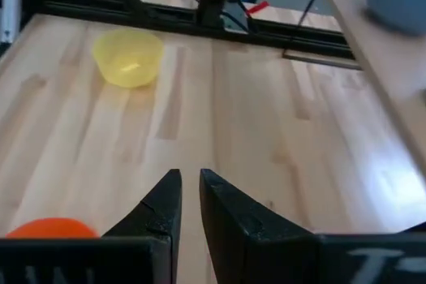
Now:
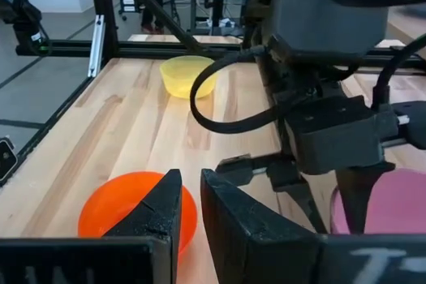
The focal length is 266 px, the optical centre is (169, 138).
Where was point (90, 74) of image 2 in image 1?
[5, 38]
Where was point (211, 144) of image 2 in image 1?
[146, 154]
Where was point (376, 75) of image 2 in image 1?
[327, 68]
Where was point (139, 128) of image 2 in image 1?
[62, 130]
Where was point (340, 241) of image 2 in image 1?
on the gripper
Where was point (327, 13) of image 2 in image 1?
moved
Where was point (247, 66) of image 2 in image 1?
[199, 43]
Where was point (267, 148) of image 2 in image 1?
[206, 164]
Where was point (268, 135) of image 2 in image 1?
[209, 144]
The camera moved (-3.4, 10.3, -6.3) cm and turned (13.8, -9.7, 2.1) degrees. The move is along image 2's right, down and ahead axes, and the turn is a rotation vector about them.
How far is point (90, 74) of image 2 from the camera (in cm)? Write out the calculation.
In image 1: (5, 38)
Lens distortion: small
Corrected for the turn = (5, 38) rotated by (-13.8, 9.7, -2.1) degrees = (67, 116)
Disparity in y = 116 − 74 = 42 px
Pixels from centre = 116 − 138 = -22 px
Depth = (focal length × move down − pixels from centre × move ahead) / disparity = (266 × 10.3 − (-22) × (-6.3)) / 42 = (2739.8 − 138.6) / 42 = 2601.2 / 42 = 61.9 cm
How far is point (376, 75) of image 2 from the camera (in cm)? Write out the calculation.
In image 1: (327, 68)
Lens distortion: small
Corrected for the turn = (327, 68) rotated by (-13.8, 9.7, -2.1) degrees = (386, 122)
Disparity in y = 122 − 75 = 47 px
Pixels from centre = 122 − 138 = -16 px
Depth = (focal length × move down − pixels from centre × move ahead) / disparity = (266 × 10.3 − (-16) × (-6.3)) / 47 = (2739.8 − 100.8) / 47 = 2639 / 47 = 56.1 cm
